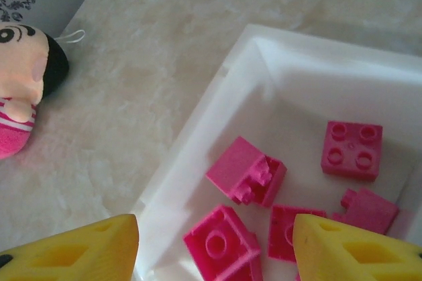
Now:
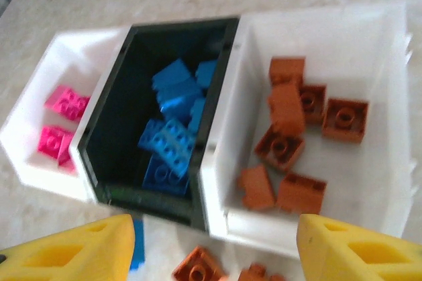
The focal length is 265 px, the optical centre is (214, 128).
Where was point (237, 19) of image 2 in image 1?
out of view
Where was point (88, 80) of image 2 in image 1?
[265, 112]
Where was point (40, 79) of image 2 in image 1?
[208, 123]
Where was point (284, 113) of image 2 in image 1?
out of view
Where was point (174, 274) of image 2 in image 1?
out of view
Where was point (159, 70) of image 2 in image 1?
out of view
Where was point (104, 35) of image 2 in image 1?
[403, 74]
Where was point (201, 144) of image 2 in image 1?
out of view
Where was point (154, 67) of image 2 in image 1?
out of view
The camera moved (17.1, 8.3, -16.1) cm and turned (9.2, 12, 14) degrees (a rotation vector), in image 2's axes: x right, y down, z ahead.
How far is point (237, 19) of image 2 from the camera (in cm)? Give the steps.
In image 1: out of view, so can't triangulate
Depth ≈ 22.9 cm
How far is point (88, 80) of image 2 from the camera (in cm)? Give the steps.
In image 1: (265, 112)
Lens distortion: small
Without the rotation = (265, 112) rotated by (-9.2, -12, -14) degrees = (209, 149)
Shift in x = 209 − 88 = 121 px
Pixels from centre = 209 − 214 = -5 px
Depth = (focal length × move right − pixels from centre × move ahead) ÷ shift = (265 × 17.1 − (-5) × (-16.1)) ÷ 121 = (4531.5 − 80.5) ÷ 121 = 4451 ÷ 121 = 36.8 cm
